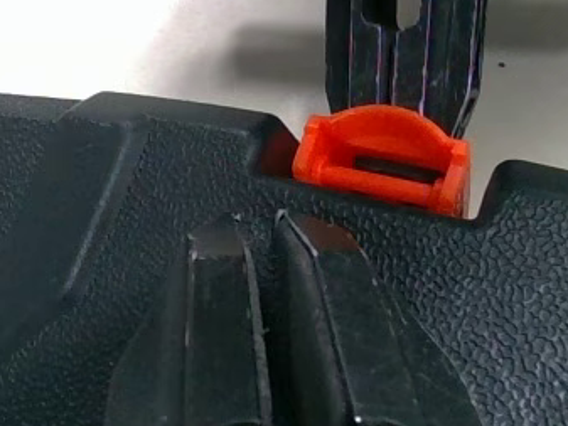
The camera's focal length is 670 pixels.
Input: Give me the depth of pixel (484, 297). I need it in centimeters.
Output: 9.8 cm from the camera.
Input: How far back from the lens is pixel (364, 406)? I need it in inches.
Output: The camera is 2.5 in from pixel (364, 406).
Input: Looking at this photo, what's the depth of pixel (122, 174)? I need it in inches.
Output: 4.6 in from the camera.
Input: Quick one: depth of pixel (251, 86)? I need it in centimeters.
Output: I'd estimate 16.5 cm.
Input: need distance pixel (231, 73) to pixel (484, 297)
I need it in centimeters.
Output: Roughly 9.4 cm in a straight line.
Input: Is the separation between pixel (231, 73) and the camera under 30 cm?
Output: Yes.
